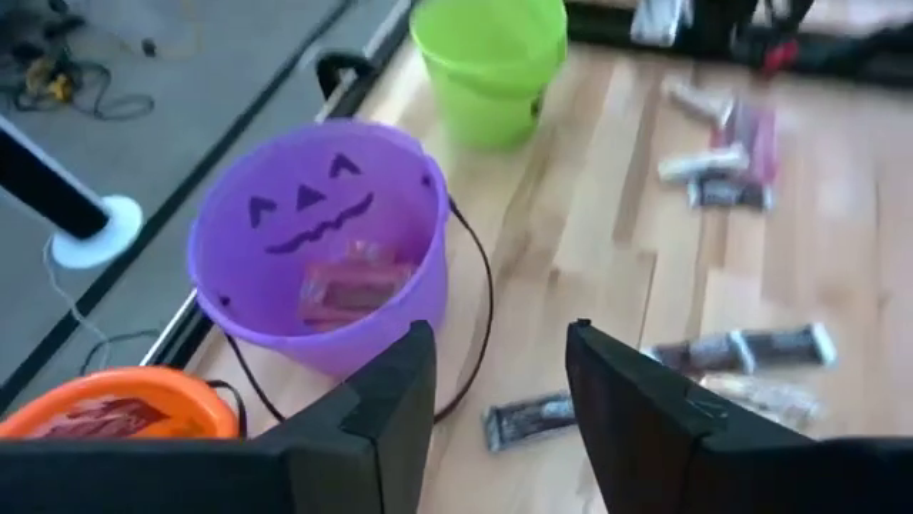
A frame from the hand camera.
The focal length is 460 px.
Distance from the jaw tips to the orange bucket at [124, 401] along the approach axis? Report lengths in millimetres. No need to be exact. Digits only.
129
Need the left-right offset of the orange bucket at [124, 401] wrt the fingertips. Report lengths in millimetres. No need to be exact. Digits only. Positive means left.
+210
Is the orange bucket at [124, 401] higher or lower than the gripper's aim point in the wrist camera, and by what distance? Report lengths in millimetres. No need to be exact. Digits only. Use signs: + is up.
-115
